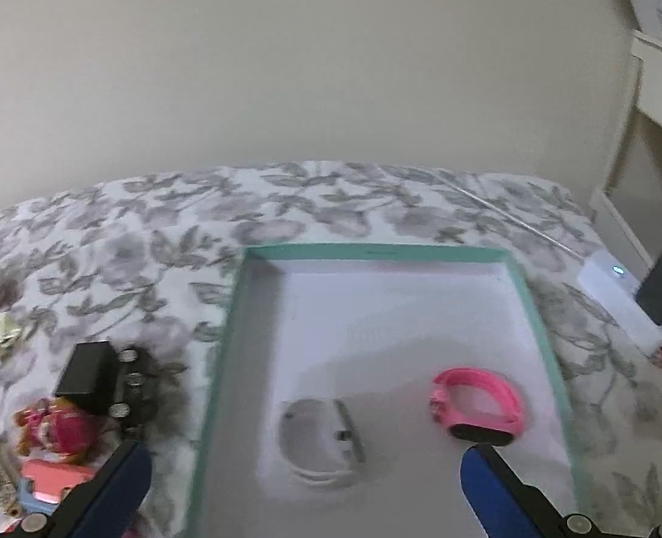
Does the camera see the tray @ (545, 343) at a greater distance than the spot at (20, 225)? Reply YES or NO.
Answer:
NO
Does the camera see the spot at (407, 136) at a greater distance than the spot at (339, 50)? Reply YES or NO.
Answer:
YES
Does the camera see the spot at (260, 172) at a greater distance than the spot at (488, 291)? Reply YES or NO.
Answer:
YES
Work out how far the spot at (524, 127) is from the camera's viewpoint. Measure in centimetres. Reply in plain English.
Answer:
I'd estimate 44.1 centimetres.
Could you tell me how far apart the spot at (407, 136) and the spot at (339, 50) really are, in centimetres? Reply in plain English.
Answer:
My estimate is 14.2 centimetres.
How far is the tray @ (545, 343) from the spot at (260, 172), in centimetres? Reply in plain English.
Answer:
About 38.0 centimetres apart.
Looking at this photo, what's the depth of the spot at (194, 39), in centimetres? Reply in plain English.
Answer:
Looks like 39.0 centimetres.
Please compute the straight-line distance between the spot at (194, 39) and the spot at (488, 291). Measure in centimetres. Reply in plain English.
Answer:
Approximately 44.5 centimetres.
